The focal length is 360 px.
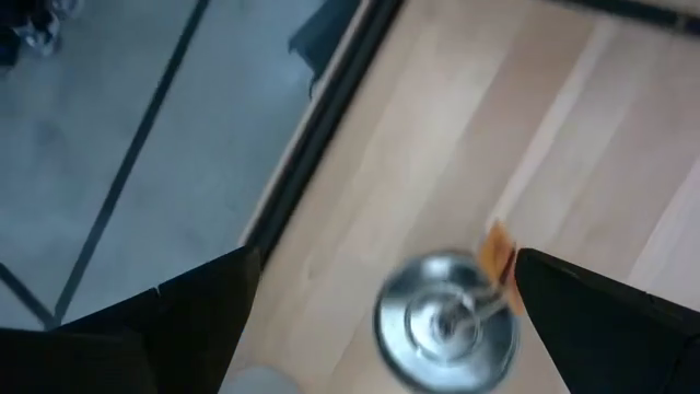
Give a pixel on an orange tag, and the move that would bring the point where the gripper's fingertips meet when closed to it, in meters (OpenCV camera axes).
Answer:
[498, 259], offset (0.062, 0.010, 0.067)

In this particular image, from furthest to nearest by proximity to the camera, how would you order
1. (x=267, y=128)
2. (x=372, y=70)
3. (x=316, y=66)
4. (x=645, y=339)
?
(x=267, y=128)
(x=316, y=66)
(x=372, y=70)
(x=645, y=339)

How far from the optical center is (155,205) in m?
1.447

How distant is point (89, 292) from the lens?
152.4 centimetres

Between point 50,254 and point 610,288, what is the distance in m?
2.150

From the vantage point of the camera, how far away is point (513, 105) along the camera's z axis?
26.7 cm

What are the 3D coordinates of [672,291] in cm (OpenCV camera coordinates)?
(20.4, 5.8, 22.4)

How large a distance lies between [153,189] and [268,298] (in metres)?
1.377

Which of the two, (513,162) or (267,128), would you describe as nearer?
(513,162)

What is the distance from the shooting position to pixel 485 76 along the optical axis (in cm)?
27.6

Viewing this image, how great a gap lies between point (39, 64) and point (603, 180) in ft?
8.082

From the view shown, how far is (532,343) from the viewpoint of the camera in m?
0.246

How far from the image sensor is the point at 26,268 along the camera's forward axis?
167.8cm

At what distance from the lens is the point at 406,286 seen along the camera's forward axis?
0.628 ft

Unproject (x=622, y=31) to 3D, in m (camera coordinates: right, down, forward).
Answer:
(0.192, -0.120, 0.249)

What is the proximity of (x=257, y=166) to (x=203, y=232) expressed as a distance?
1.091 ft

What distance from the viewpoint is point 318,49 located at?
2.387ft

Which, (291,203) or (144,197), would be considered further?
(144,197)
